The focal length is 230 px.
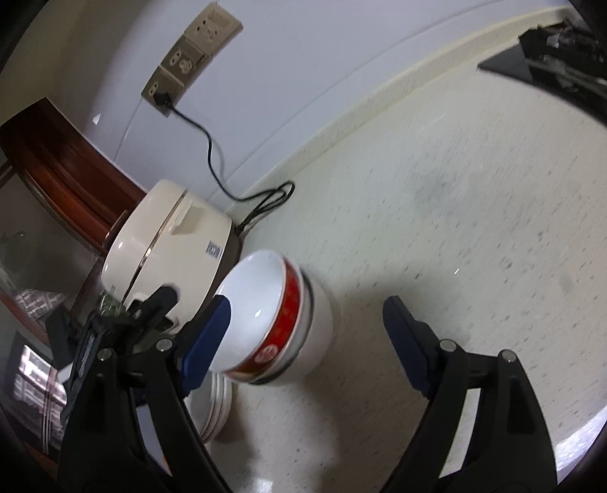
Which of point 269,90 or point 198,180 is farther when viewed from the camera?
point 198,180

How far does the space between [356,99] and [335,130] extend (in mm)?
75

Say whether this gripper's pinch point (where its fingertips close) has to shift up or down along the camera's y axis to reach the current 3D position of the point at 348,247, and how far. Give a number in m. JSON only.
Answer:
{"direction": "up", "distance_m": 0.027}

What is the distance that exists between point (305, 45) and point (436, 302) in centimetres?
42.0

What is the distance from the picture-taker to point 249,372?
132 mm

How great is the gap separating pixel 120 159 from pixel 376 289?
63.3 centimetres

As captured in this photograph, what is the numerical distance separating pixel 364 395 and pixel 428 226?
14.9cm

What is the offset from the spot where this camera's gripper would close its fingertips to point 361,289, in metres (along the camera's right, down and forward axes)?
(0.049, 0.009, 0.071)

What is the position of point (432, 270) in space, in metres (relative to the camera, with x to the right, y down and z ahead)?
(0.099, 0.024, 0.161)

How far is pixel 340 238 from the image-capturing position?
10.31 inches

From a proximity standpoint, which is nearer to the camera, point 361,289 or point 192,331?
point 192,331

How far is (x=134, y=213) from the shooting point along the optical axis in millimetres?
281

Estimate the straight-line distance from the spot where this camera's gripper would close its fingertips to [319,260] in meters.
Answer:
0.137

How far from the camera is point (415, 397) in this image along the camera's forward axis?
112 millimetres

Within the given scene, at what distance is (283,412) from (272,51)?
1.661 feet

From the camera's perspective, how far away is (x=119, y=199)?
0.446 metres

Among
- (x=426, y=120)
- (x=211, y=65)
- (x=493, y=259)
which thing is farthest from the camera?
(x=211, y=65)

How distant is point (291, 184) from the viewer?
443 millimetres

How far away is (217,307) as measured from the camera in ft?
0.320

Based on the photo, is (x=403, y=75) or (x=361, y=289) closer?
(x=361, y=289)

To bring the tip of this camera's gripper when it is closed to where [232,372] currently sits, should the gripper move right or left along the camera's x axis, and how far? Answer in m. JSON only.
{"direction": "left", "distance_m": 0.051}

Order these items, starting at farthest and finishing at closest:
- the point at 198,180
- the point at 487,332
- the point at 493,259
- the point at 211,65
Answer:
1. the point at 198,180
2. the point at 211,65
3. the point at 493,259
4. the point at 487,332

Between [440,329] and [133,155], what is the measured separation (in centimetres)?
64.6

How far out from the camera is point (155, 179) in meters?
0.473

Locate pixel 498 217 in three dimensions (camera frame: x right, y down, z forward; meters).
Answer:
(0.153, -0.017, 0.137)

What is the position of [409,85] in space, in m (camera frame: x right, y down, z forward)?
(0.194, -0.287, 0.329)

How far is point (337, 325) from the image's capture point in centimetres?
19.5
